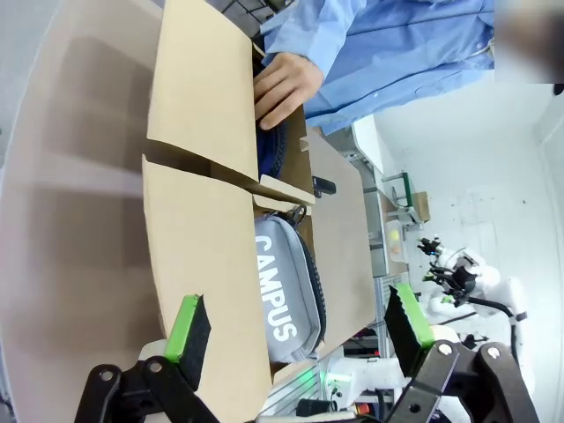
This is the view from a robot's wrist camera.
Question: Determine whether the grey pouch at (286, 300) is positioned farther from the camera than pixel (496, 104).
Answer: No.

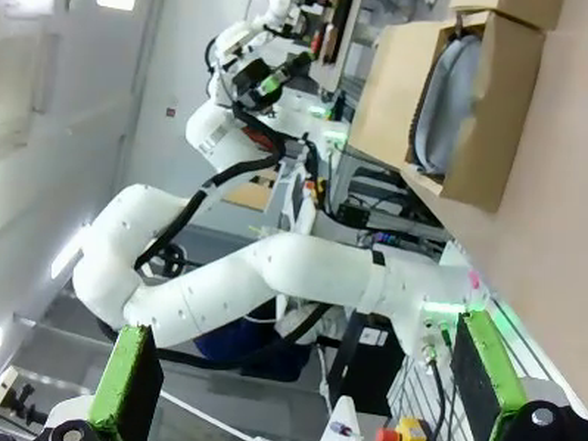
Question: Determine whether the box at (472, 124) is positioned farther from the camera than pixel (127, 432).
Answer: Yes.

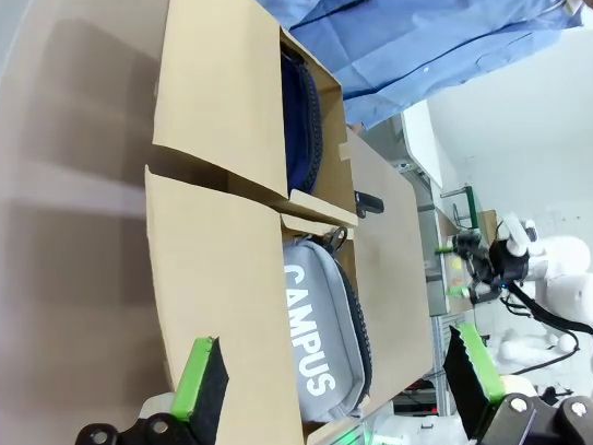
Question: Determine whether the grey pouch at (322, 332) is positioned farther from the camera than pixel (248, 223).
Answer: Yes.

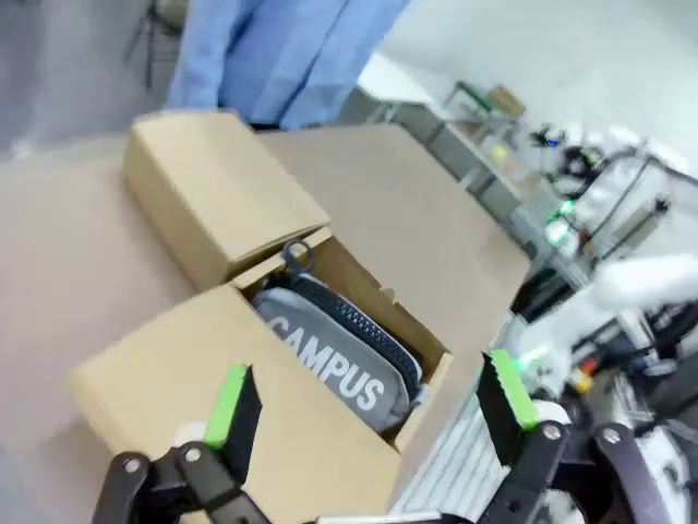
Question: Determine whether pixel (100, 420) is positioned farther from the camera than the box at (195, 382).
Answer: No.

